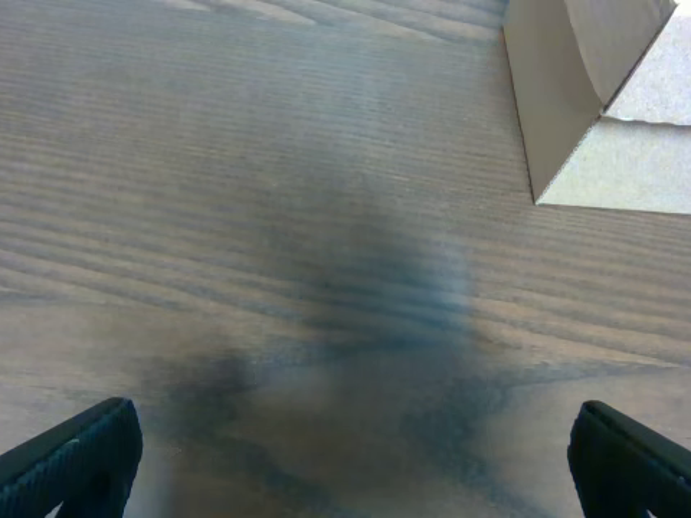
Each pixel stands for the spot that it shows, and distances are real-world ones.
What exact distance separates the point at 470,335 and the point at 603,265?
74mm

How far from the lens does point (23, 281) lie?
0.187m

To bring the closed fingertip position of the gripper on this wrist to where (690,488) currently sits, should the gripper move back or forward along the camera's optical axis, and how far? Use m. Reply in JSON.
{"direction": "back", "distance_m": 0.033}

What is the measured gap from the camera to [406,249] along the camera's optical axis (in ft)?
0.672

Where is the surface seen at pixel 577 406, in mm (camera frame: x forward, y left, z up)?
(178, -90, -57)

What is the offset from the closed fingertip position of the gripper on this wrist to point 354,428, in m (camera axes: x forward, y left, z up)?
(0.075, -0.003, -0.028)

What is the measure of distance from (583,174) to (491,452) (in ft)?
0.396

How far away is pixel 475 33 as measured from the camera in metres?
0.274

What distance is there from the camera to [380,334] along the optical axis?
7.34 inches

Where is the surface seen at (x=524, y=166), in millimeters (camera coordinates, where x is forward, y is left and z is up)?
(231, -89, 46)

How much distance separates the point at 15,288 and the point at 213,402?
93 millimetres

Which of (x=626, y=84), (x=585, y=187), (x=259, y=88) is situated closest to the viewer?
(x=626, y=84)

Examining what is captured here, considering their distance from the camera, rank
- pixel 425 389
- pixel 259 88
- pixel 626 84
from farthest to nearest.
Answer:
pixel 259 88
pixel 425 389
pixel 626 84

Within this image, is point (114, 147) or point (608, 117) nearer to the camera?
point (608, 117)

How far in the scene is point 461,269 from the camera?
20.2 centimetres

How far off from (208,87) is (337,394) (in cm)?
16.8

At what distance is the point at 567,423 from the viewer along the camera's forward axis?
175mm

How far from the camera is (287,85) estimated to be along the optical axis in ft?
0.801

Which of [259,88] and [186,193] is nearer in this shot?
[186,193]

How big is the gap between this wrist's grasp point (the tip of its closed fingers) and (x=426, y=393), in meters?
0.089

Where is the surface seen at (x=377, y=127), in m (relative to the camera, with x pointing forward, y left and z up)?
(0.235, -0.016, 0.066)

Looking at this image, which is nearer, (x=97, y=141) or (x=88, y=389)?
(x=88, y=389)

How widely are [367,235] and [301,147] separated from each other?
57 millimetres

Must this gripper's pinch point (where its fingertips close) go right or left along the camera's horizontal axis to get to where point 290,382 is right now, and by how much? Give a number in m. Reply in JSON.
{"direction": "left", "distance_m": 0.021}

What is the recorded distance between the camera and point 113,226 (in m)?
0.200

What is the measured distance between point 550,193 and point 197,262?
159 millimetres

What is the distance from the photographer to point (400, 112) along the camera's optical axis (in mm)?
241
